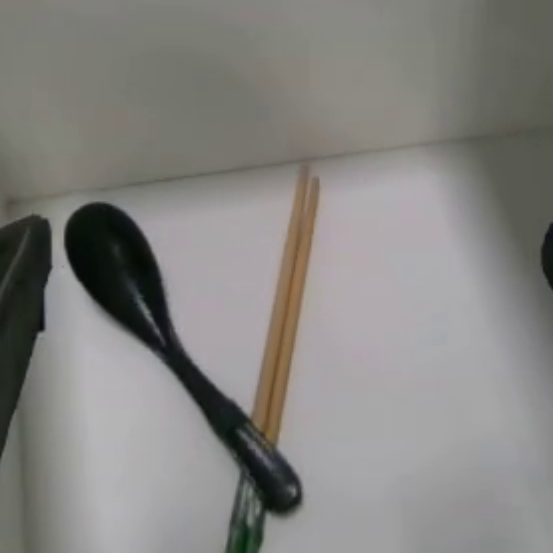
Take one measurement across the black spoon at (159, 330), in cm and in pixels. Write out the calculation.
Actual span ≈ 17.5 cm
Edge pixels: (79, 209), (280, 512)
Span in pixels = √((280 − 79)² + (512 − 209)²) = 364 px
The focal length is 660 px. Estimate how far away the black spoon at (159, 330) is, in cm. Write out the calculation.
Distance from the camera = focal length × actual span / span in pixels = 660 × 17.5 / 364 = 31.7 cm
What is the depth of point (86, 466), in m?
0.297
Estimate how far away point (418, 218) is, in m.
0.374
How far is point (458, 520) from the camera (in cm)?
29.6
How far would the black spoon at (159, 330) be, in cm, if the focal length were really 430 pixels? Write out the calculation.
Distance from the camera = focal length × actual span / span in pixels = 430 × 17.5 / 364 = 20.7 cm
